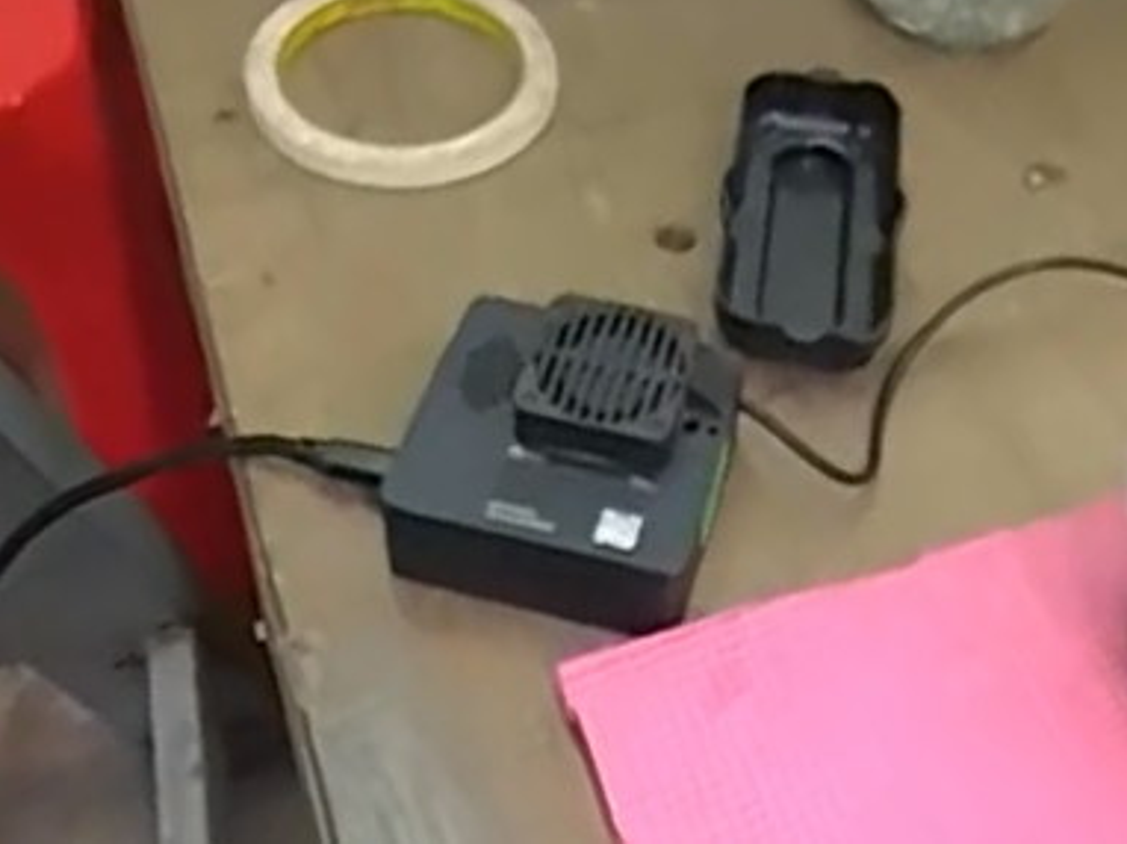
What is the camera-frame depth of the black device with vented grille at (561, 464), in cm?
41.9
